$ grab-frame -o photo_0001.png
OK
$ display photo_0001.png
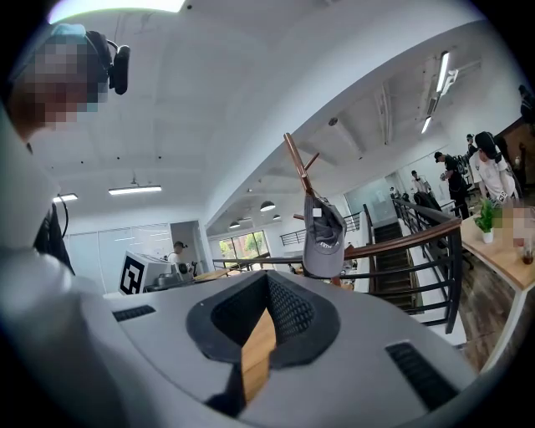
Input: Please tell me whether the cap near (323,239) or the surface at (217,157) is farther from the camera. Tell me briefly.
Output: The surface at (217,157), it's more distant.
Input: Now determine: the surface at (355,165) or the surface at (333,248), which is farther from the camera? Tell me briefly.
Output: The surface at (355,165) sits farther back.
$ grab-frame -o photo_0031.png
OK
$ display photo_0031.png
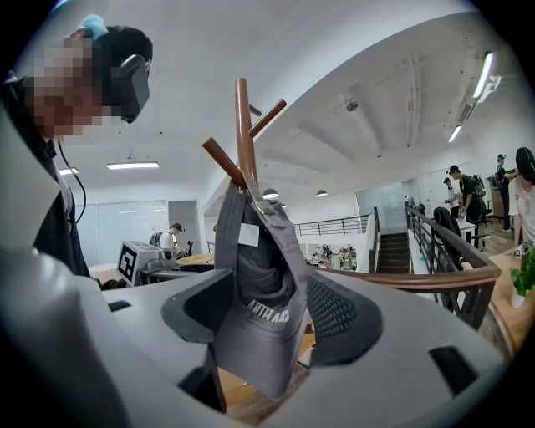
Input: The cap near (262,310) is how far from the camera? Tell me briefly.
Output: 0.6 ft, roughly.
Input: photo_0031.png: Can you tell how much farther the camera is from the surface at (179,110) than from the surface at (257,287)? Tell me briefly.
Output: 5.4 ft.
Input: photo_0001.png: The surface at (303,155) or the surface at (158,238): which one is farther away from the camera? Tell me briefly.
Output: The surface at (303,155) is more distant.
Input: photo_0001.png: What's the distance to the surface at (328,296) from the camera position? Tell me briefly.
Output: Close to 0.2 ft.
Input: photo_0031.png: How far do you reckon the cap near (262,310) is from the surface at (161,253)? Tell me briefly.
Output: Close to 0.7 ft.
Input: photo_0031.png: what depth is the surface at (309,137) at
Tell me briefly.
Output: The depth is 10.4 ft.
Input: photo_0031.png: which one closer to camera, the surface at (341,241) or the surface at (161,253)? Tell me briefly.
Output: the surface at (161,253)
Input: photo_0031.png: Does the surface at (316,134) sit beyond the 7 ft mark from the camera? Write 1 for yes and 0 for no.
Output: 1
